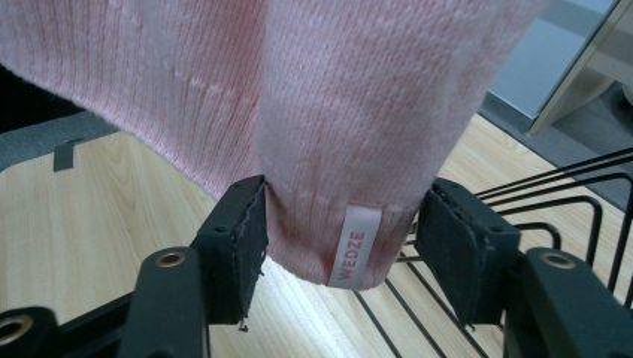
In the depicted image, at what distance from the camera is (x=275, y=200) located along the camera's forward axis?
0.103m

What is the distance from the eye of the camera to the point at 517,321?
64 mm

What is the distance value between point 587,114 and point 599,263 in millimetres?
1530

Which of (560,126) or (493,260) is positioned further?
(560,126)

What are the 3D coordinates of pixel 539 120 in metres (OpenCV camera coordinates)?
(0.918, -0.245, 1.314)

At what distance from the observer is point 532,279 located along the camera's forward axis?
0.059 meters

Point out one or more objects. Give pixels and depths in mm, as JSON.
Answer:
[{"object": "hem", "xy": [314, 185], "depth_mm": 98}]

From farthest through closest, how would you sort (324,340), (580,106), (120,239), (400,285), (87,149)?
(580,106) > (87,149) > (120,239) > (400,285) > (324,340)

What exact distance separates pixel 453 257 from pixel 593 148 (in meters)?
1.666

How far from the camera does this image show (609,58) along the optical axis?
1070mm

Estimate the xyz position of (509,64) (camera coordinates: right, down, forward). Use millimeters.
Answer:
(797, -471, 1315)

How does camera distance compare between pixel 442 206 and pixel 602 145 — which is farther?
pixel 602 145

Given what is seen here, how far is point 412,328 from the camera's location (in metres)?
0.282

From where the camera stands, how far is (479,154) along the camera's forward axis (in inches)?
16.81

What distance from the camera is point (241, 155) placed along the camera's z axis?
0.446 ft

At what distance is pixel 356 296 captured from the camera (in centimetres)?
29.7

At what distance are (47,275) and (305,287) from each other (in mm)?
242

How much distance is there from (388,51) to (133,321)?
67mm
